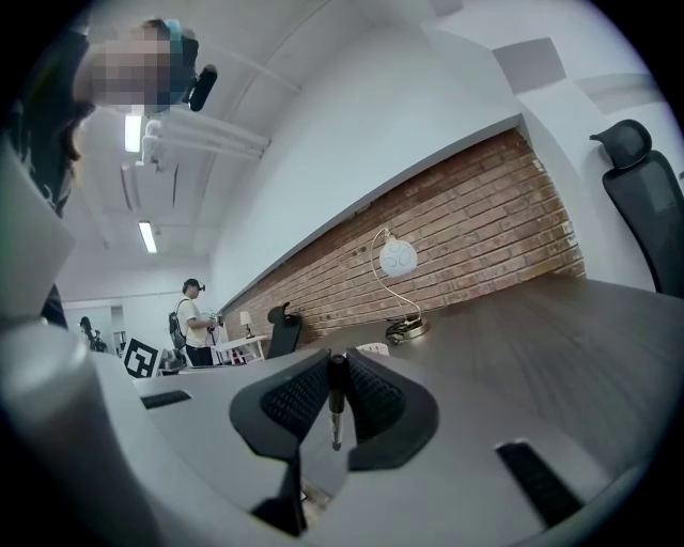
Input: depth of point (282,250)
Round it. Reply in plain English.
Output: Point (282,250) lies at roughly 1.32 m from the camera.
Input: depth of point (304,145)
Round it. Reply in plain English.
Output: Point (304,145) lies at roughly 1.11 m from the camera.
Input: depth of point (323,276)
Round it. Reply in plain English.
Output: Point (323,276) lies at roughly 1.22 m from the camera.
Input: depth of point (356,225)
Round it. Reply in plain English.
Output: Point (356,225) lies at roughly 1.02 m from the camera.
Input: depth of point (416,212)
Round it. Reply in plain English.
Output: Point (416,212) lies at roughly 0.78 m from the camera.
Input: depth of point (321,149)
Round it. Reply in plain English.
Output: Point (321,149) lies at roughly 1.00 m from the camera.
